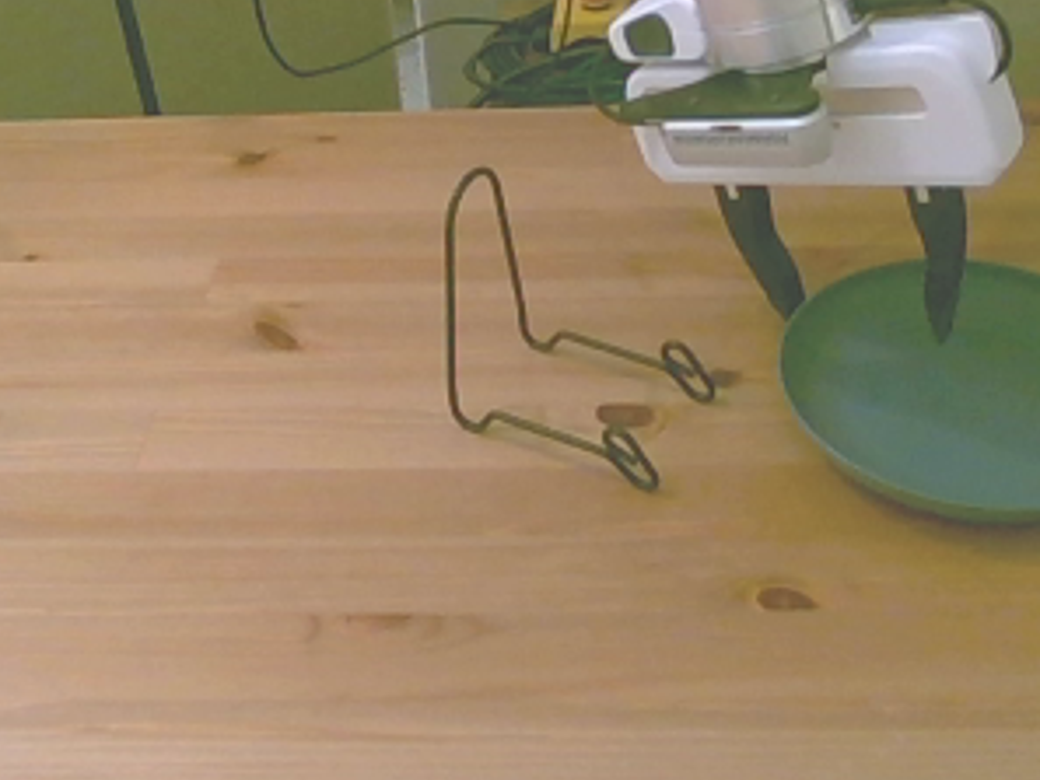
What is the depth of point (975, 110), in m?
0.610
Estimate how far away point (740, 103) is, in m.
0.687
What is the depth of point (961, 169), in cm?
63.0
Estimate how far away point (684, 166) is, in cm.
72.8
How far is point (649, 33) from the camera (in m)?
0.674
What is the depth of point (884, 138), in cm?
64.6
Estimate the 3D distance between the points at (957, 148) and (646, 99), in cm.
16.5
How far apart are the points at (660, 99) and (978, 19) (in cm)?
17.4
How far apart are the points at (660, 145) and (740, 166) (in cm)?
4.8
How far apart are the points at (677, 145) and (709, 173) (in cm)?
2.2
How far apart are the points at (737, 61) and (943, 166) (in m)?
0.107
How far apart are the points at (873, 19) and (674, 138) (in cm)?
13.3
